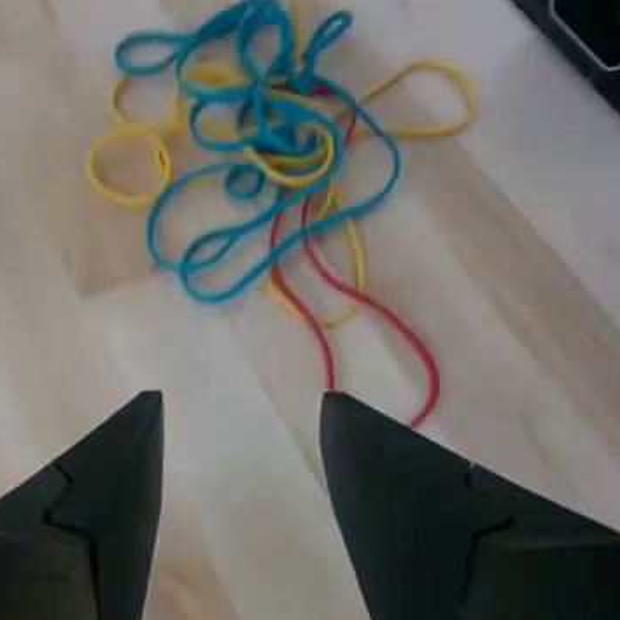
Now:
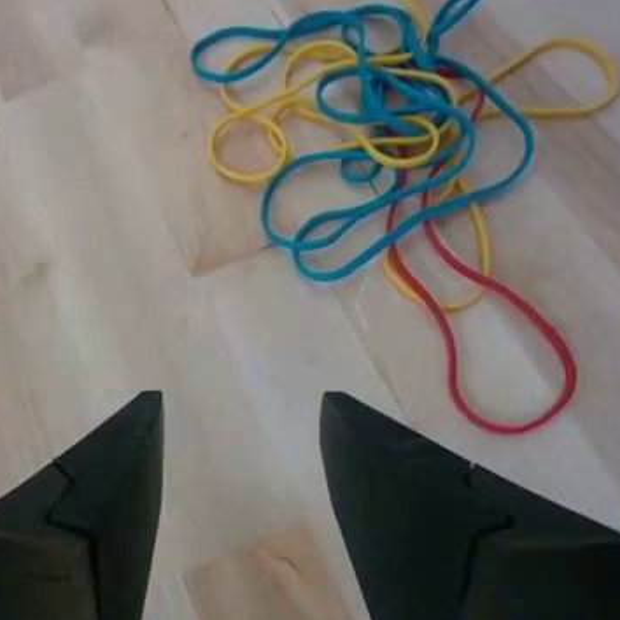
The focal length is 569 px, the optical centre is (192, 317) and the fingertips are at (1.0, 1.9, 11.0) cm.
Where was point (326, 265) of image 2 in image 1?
[214, 286]
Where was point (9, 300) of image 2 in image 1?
out of view
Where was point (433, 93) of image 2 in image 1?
[310, 113]
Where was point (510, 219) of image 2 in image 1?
[381, 235]
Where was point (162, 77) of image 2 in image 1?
[44, 90]
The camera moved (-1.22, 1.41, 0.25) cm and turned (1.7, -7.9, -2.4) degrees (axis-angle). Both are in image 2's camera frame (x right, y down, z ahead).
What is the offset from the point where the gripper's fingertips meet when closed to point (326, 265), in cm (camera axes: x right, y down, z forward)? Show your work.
In image 1: (214, 286)
Lens distortion: small
Without the rotation = (214, 286) rotated by (-1.7, 7.9, 2.4) degrees = (294, 305)
Shift in y = 305 - 265 = 40 px
Pixels from centre = 305 - 317 = -12 px
Depth = (focal length · move down - pixels from centre · move ahead) / shift = (569 · 1.41 - (-12) · 0.25) / 40 = (802.29 - (-3)) / 40 = 805.29 / 40 = 20.1 cm
Right of the camera = (x - centre x) · depth / focal length = (326 - 192) · 20.1 / 569 = 4.7 cm
Down from the camera = (y - centre y) · depth / focal length = (265 - 317) · 20.1 / 569 = -1.8 cm
From the fingertips = (right, down, depth) - fingertips = (4.7, -1.8, 20.1) - (1.0, 1.9, 11.0) = (3.7, -3.7, 9.1) cm
Would closing now pinch that exact spot? no
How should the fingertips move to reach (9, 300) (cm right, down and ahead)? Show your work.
In image 1: out of view, so can't triangulate
Depth by eye ≈ 22.4 cm
Right of the camera = (x - centre x) · depth / focal length = (9 - 192) · 22.4 / 569 = -7.2 cm
Down from the camera = (y - centre y) · depth / focal length = (300 - 317) · 22.4 / 569 = -0.7 cm
From the fingertips = (right, down, depth) - fingertips = (-7.2, -0.7, 22.4) - (1.0, 1.9, 11.0) = (-8.2, -2.6, 11.4) cm
Would closing now pinch that exact spot? no
